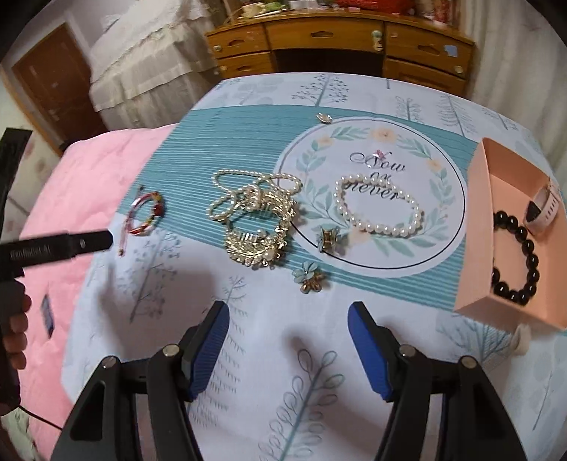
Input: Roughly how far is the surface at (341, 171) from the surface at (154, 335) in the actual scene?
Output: 0.237 m
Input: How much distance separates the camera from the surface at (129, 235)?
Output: 0.239 m
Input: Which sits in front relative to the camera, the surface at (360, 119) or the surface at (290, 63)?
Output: the surface at (360, 119)
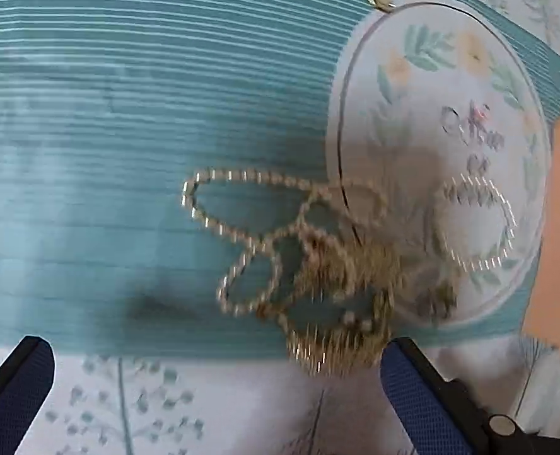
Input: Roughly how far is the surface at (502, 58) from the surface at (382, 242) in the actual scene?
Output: 0.166 m
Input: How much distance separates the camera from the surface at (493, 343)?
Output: 0.243 m
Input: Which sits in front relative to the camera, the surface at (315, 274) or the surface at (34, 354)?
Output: the surface at (34, 354)
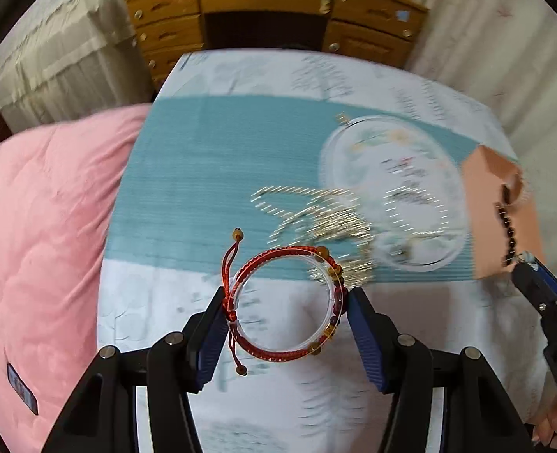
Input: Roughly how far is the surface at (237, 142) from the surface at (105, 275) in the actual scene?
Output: 0.204 m
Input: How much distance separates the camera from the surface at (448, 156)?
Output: 0.265 m
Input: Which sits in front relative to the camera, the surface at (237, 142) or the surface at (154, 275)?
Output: the surface at (154, 275)
